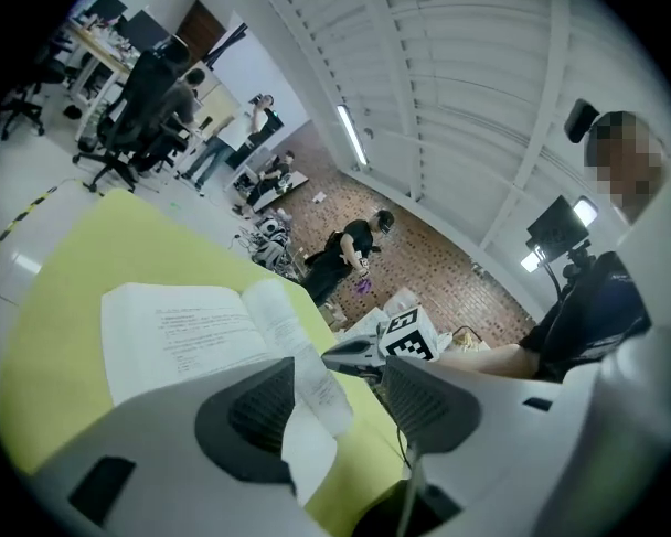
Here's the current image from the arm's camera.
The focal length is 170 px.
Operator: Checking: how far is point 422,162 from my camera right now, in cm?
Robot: 224.6 centimeters
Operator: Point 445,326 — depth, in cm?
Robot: 199.6 centimeters
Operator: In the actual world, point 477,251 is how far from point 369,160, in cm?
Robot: 294.0 centimeters
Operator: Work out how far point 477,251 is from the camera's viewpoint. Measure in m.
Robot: 2.135 meters
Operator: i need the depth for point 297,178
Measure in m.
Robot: 4.690 meters
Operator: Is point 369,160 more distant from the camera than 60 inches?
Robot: yes
